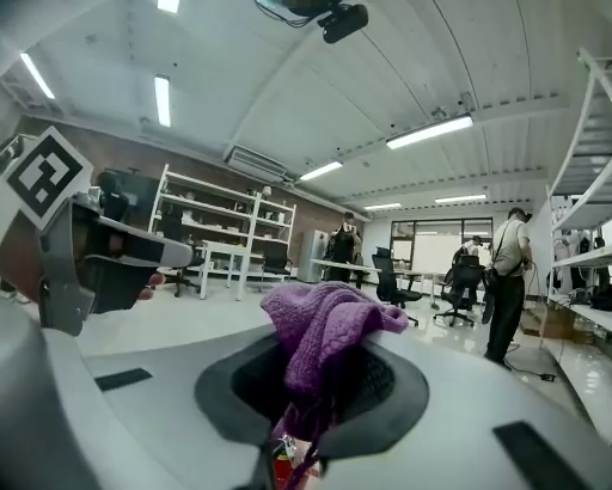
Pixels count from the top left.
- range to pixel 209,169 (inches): 147.8
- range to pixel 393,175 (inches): 143.3
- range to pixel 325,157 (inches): 135.9
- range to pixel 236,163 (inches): 144.2
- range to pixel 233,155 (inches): 133.2
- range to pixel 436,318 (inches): 98.2
